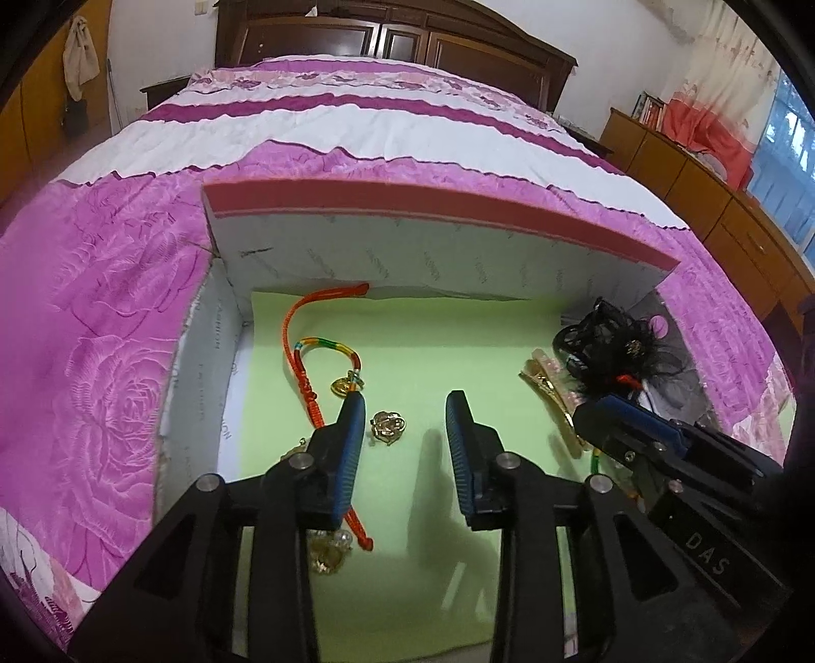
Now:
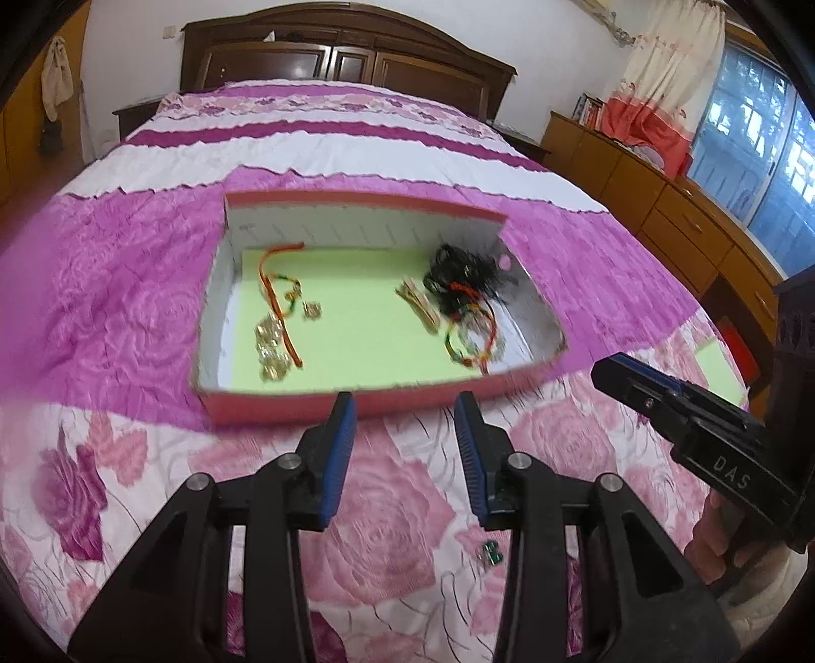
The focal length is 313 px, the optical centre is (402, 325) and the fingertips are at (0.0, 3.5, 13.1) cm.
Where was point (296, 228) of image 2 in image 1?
[353, 255]
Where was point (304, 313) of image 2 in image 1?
[370, 429]
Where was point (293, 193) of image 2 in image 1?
[337, 187]
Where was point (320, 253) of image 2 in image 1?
[398, 302]
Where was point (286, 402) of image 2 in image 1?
out of view
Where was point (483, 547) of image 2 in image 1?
out of view
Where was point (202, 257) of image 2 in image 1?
[189, 293]
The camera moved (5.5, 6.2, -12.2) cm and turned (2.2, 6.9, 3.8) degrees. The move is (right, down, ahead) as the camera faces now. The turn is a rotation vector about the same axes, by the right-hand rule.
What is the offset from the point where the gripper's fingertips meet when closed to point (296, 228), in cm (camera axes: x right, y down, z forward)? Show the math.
Match in image 1: (353, 255)
Lens distortion: too large to triangulate
Depth ≈ 25.5 cm
Right of the camera ≈ -9.4 cm
Down from the camera ≈ -8.5 cm
From the fingertips = (right, down, depth) - fingertips = (-9.4, -8.5, 25.5) - (0.0, 3.5, 13.1) = (-9.4, -12.0, 12.4) cm
Would closing now pinch that exact spot? no
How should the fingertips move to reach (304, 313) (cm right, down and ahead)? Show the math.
Match in image 1: (370, 429)
Lens distortion: small
Corrected for the turn = (370, 429) rotated by (-2.2, -6.9, -3.8) degrees = (338, 448)
Shift in y = 448 - 313 = 135 px
Pixels from centre = 448 - 325 = 123 px
Depth = (focal length × move down - pixels from centre × move ahead) / shift = (313 × 6.2 - 123 × (-12.2)) / 135 = (1940.6 - (-1500.6)) / 135 = 3441.2 / 135 = 25.5 cm
Right of the camera ≈ -8.3 cm
Down from the camera ≈ -1.0 cm
From the fingertips = (right, down, depth) - fingertips = (-8.3, -1.0, 25.5) - (0.0, 3.5, 13.1) = (-8.3, -4.5, 12.4) cm
Would closing now pinch that exact spot? no
